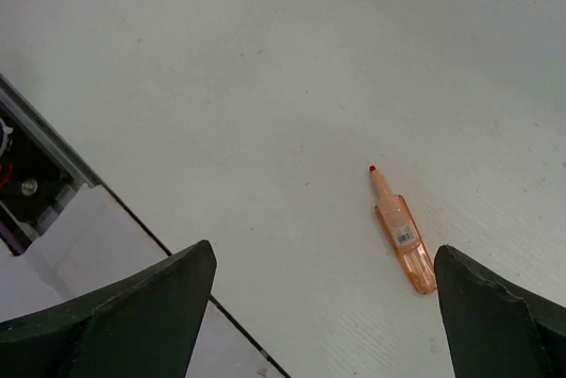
Operator: What's the remaining forward stroke to the metal rail seen at (59, 147) in meters?
Robot: 0.25 meters
Operator: what's the forward distance to the orange marker seen at (405, 234) from the fingertips along the tool axis
Answer in meters.
Robot: 0.12 meters
Operator: The metal rail seen at (59, 147) right of the gripper? (Y/N)
Robot: N
Operator: Am I to the right of the orange marker seen at (405, 234), meaning I should slide left? (Y/N)
Robot: N
